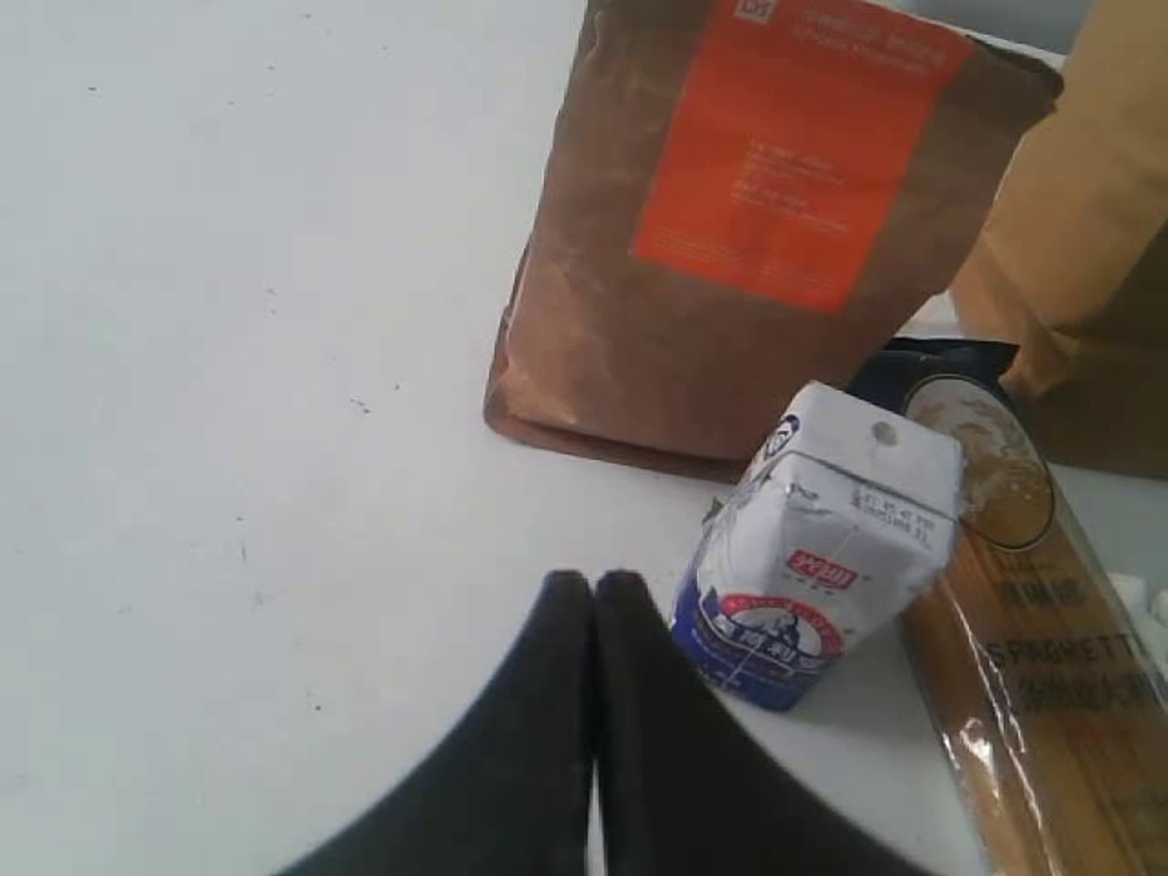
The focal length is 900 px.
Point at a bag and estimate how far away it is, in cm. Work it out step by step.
Pixel: (776, 172)
Opposite edges: (546, 181), (943, 289)
Size in pixels = sqrt((943 - 546)**2 + (289 - 181)**2) = 411 px
True size ~ 12.1 cm
Distance = focal length * true size / size in pixels = 900 * 12.1 / 411 = 26.5 cm
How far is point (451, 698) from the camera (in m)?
0.262
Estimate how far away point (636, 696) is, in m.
0.085
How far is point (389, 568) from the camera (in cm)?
28.3
